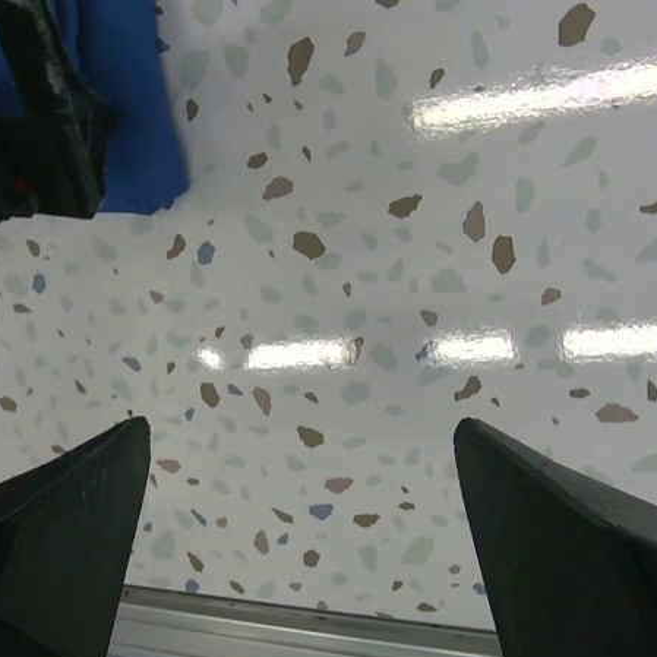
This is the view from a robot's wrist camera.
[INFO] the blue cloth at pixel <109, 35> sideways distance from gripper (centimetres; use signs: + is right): -11.4
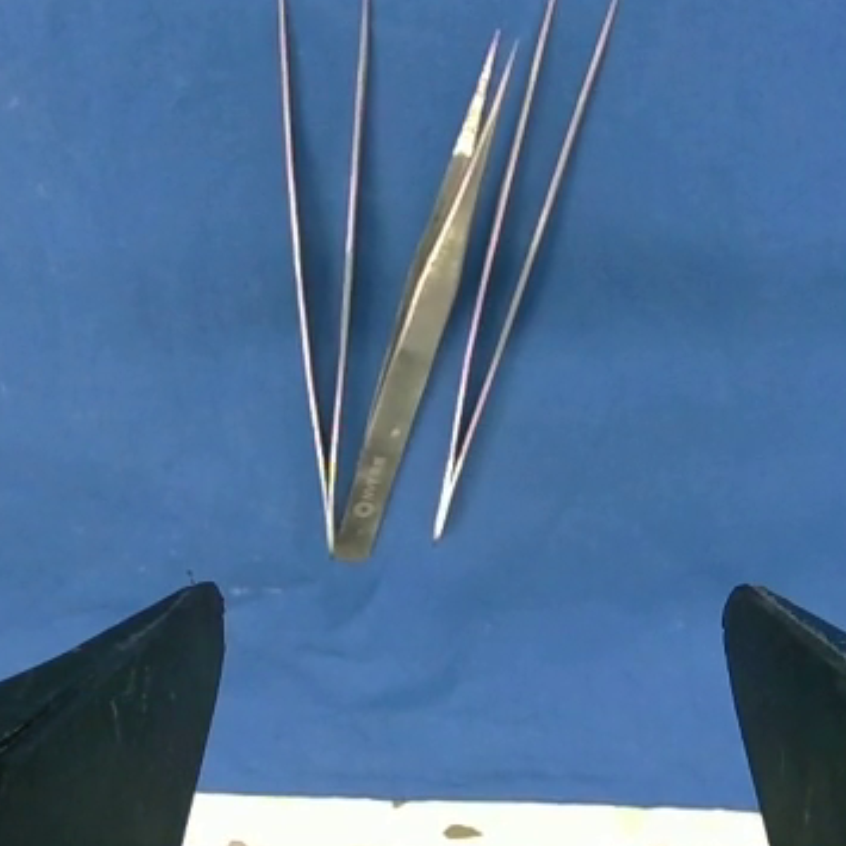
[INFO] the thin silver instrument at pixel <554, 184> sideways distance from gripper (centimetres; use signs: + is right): +1.7
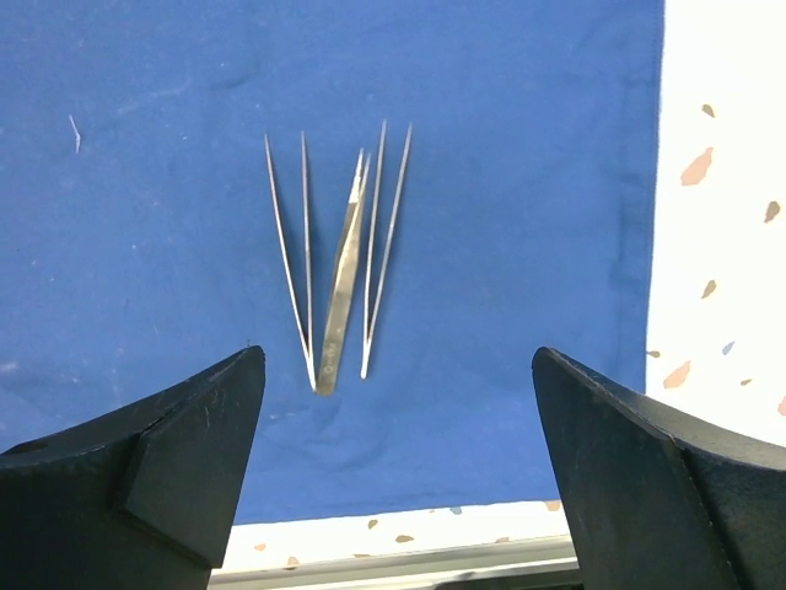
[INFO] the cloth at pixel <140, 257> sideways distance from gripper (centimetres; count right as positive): -13.0
